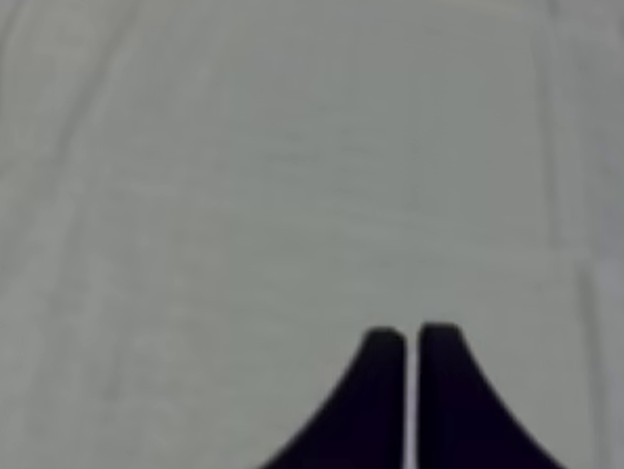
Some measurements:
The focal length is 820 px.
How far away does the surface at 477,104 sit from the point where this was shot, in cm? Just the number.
40.1
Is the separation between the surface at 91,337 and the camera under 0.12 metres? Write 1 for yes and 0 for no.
0
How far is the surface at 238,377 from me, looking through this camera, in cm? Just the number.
29.3
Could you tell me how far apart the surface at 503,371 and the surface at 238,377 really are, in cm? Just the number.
10.1
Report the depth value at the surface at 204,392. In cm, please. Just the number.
28.8
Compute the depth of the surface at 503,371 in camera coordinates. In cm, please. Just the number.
30.7
